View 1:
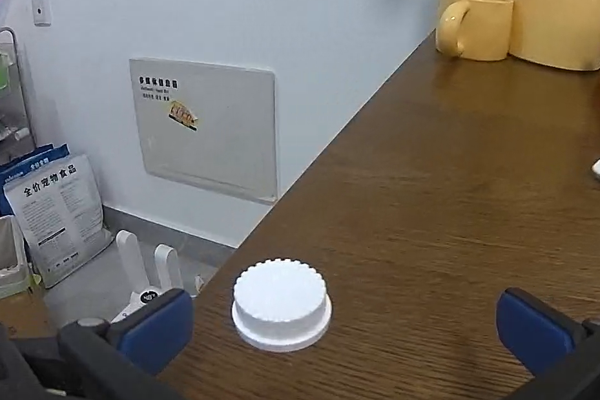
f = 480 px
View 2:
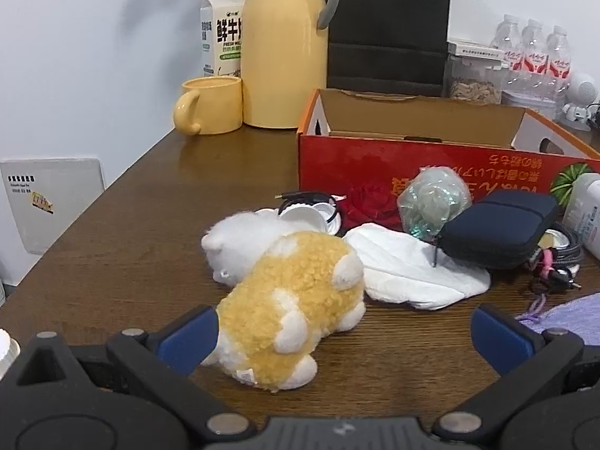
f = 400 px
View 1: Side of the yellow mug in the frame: right.
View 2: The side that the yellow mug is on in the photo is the left.
